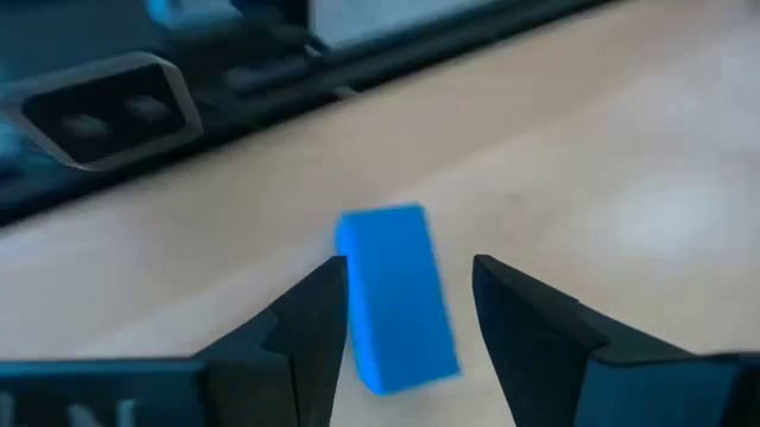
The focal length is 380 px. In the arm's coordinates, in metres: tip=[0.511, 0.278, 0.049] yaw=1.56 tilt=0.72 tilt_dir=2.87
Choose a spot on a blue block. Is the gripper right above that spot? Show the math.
Blue block: at (405, 354)
Going straight down, the gripper lands at: (406, 281)
Gap right in the picture ≈ -0.002 m
Gap up in the picture ≈ -0.021 m
Picture right, in the arm's axes = (cos(yaw), sin(yaw)) = (cos(1.56), sin(1.56)) = (0.011, 1.000)
Picture up, in the arm's axes = (-sin(yaw), cos(yaw)) = (-1.000, 0.011)
Move = gap right × picture right + gap up × picture up = -0.002 × (0.011, 1.000) + (-0.021) × (-1.000, 0.011) = (0.021, -0.002) m
New position = tip + move = (0.511, 0.278) + (0.021, -0.002) = (0.532, 0.276) m
Length of the move = √(0.021² + (-0.002)²) = 0.021 m
Lined up (within 0.02 m)? 0.021 ≥ 0.02, so no
